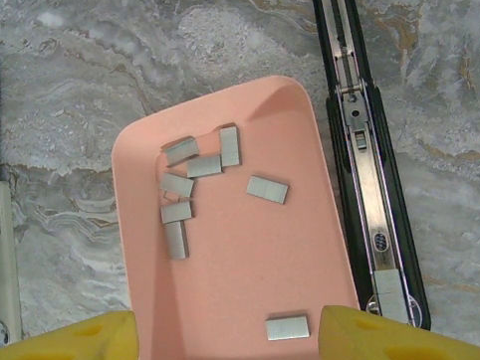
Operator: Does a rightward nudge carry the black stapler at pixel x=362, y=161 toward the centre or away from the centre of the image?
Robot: away from the centre
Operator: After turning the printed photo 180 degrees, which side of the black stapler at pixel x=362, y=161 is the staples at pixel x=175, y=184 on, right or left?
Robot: right
